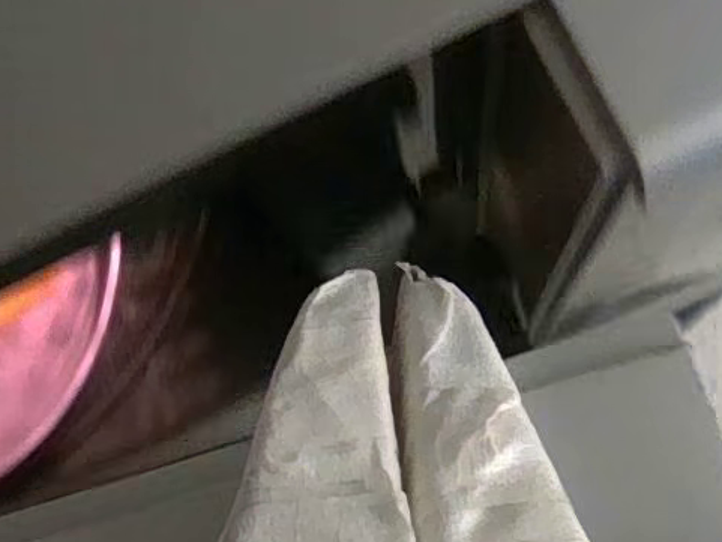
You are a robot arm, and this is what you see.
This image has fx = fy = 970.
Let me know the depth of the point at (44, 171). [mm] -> 123 mm
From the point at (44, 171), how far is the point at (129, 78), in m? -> 0.016 m
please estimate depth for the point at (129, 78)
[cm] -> 12.3 cm
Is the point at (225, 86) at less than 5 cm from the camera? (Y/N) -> N
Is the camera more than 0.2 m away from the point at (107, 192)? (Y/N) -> N
